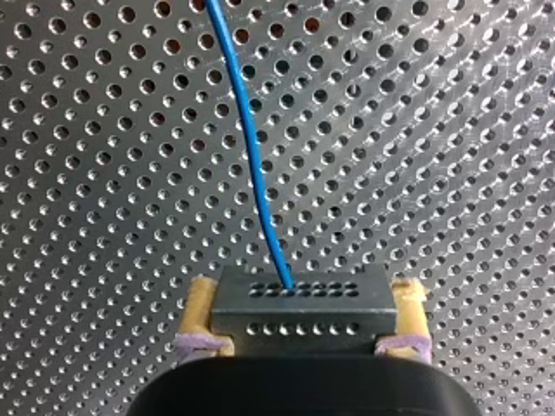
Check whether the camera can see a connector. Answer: Yes.
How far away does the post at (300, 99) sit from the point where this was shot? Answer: I'd need a view that shows the post, and this one doesn't.
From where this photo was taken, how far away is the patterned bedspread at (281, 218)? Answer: I can't see the patterned bedspread here.
